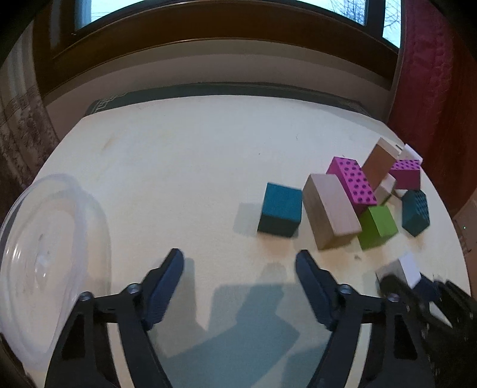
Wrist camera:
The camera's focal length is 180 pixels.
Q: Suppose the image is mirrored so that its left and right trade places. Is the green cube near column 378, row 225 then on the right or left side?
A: left
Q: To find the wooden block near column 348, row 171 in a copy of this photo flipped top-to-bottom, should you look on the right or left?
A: right
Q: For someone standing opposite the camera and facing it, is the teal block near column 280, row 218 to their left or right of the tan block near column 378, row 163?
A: right
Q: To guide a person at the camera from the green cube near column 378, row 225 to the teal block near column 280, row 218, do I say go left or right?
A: left
